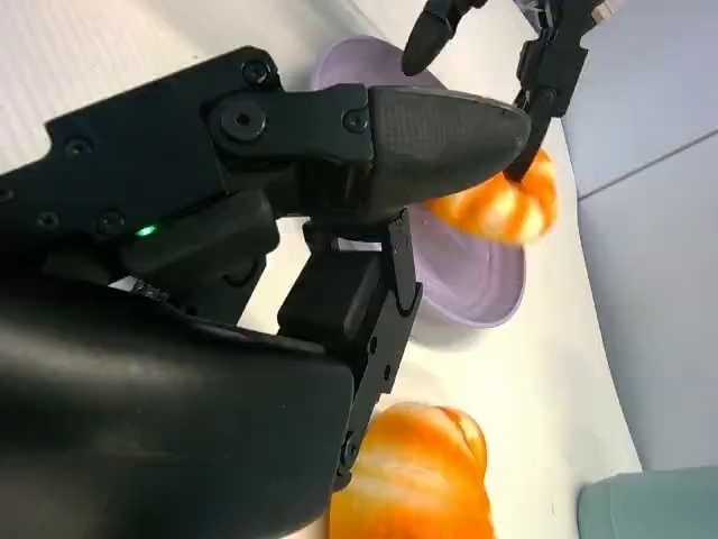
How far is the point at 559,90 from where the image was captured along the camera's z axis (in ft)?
0.76

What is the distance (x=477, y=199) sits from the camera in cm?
24.0
